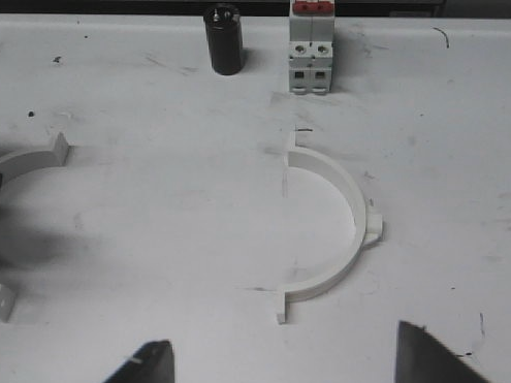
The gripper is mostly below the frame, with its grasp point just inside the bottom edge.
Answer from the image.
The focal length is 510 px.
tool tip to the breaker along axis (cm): 34.5
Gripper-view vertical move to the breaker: up
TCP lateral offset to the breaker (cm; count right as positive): +2.3
